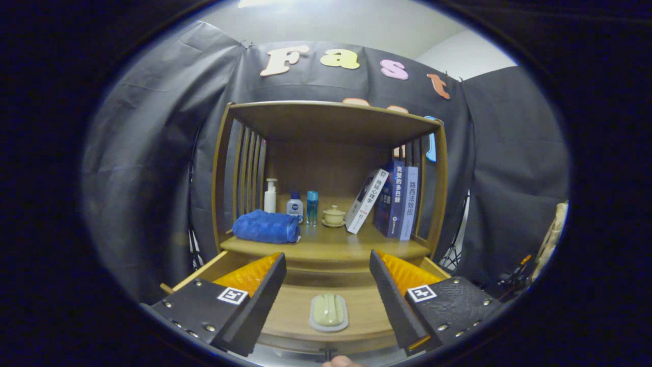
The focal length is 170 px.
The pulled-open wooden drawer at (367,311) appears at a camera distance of 248 millimetres.
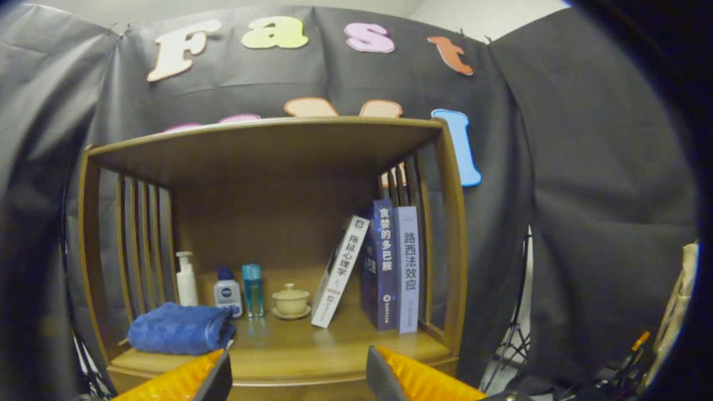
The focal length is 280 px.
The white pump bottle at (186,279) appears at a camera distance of 492 millimetres.
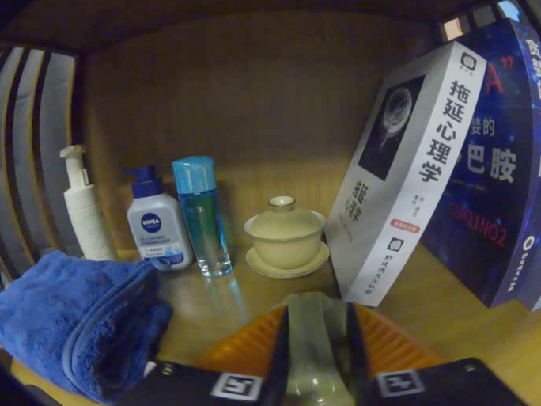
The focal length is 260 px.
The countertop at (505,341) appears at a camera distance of 98 millimetres.
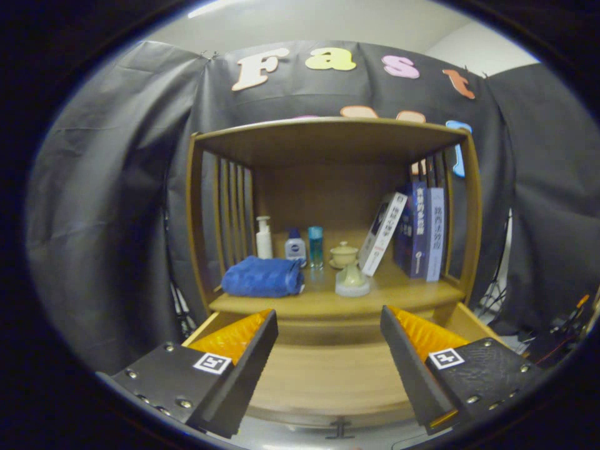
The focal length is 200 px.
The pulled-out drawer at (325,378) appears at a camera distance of 245 millimetres.
